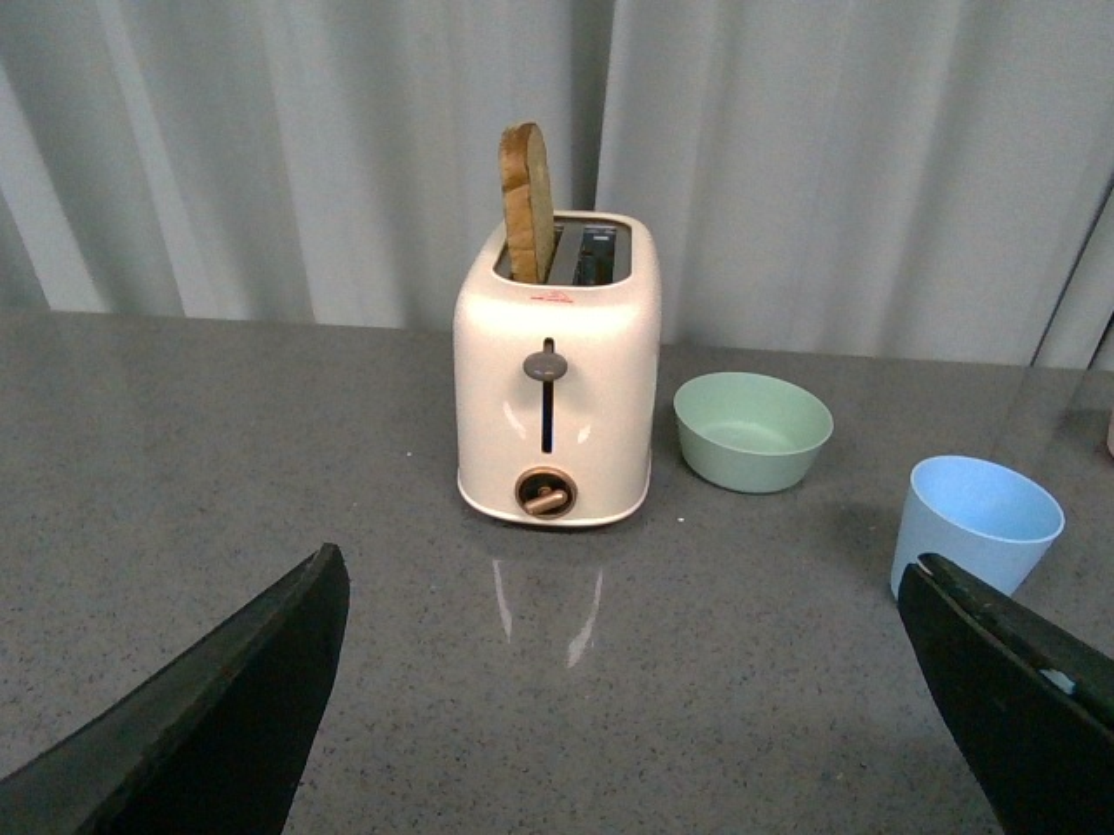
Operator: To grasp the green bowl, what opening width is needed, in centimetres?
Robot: 11.5
